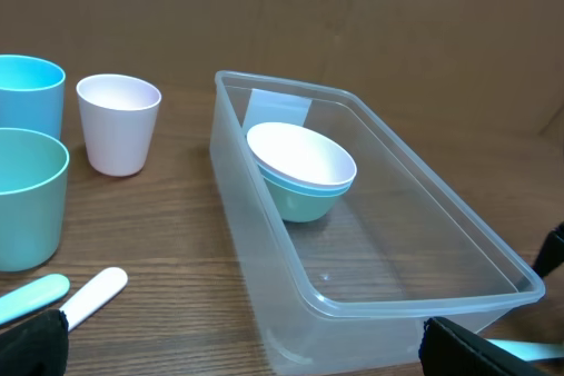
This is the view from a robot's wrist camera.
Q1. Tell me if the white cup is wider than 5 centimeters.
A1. Yes.

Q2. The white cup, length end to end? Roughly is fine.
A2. 10 centimeters.

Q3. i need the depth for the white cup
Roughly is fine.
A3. 34 centimeters.

